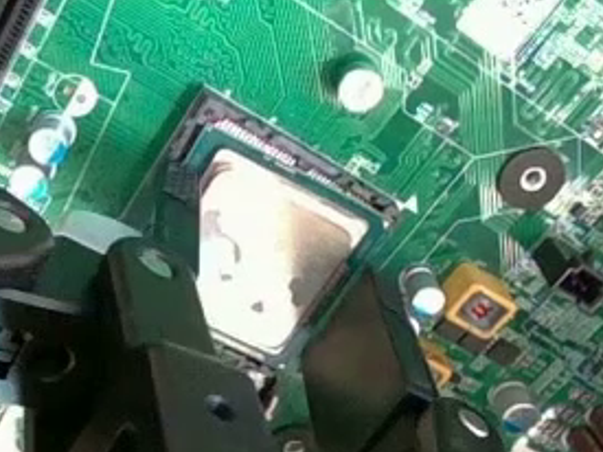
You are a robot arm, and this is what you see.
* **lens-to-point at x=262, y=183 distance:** 15.1 cm
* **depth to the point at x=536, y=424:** 19.0 cm
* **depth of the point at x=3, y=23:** 13.4 cm
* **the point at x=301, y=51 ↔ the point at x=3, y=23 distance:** 4.8 cm
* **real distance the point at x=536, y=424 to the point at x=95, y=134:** 11.2 cm
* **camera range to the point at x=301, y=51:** 14.7 cm
